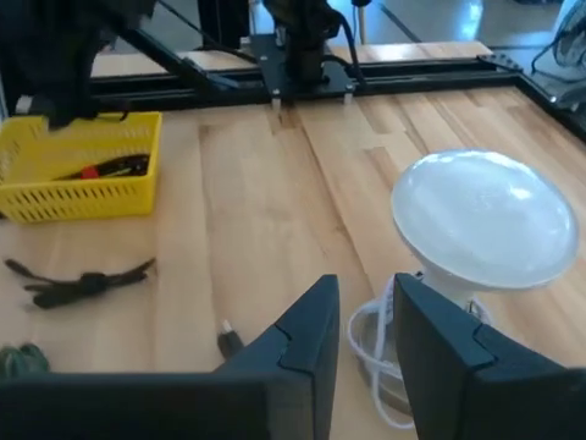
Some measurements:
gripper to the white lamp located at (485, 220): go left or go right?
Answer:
right
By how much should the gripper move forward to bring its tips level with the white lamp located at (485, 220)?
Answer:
82 millimetres
